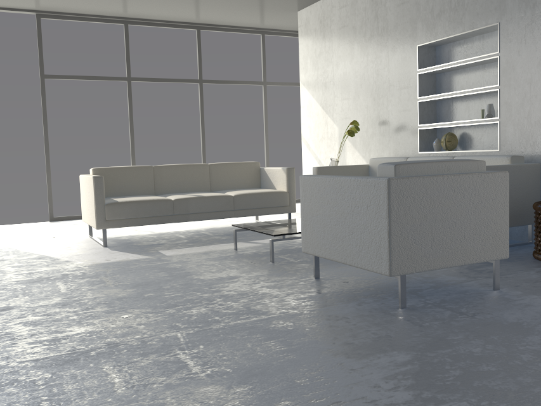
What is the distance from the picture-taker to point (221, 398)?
1.66m

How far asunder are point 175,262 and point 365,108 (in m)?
2.97

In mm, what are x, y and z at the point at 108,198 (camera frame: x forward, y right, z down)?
(5058, -1450, -43)

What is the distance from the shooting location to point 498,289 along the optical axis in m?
2.80

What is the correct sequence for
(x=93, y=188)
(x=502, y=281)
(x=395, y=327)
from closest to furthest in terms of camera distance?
(x=395, y=327), (x=502, y=281), (x=93, y=188)

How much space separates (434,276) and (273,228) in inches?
50.8

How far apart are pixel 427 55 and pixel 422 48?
0.30ft

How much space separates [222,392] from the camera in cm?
170

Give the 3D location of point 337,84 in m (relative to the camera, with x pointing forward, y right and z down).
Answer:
(6.35, 0.76, -1.34)

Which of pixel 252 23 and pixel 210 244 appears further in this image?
pixel 252 23

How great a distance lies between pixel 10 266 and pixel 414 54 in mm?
3834

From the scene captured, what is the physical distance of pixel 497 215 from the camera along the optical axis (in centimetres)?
275

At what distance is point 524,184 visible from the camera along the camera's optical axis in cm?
395

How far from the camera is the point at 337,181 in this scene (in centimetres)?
281

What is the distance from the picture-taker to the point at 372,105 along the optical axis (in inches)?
228

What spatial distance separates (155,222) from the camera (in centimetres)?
485

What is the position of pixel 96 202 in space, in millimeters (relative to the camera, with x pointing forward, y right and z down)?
(4622, -1423, -3)

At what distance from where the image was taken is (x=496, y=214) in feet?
9.00

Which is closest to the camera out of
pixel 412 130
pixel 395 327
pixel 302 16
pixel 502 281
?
pixel 395 327

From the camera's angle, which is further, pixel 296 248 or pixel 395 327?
pixel 296 248

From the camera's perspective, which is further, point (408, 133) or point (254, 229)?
point (408, 133)

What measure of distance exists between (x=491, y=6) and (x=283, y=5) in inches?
116

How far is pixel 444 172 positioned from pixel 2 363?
79.8 inches
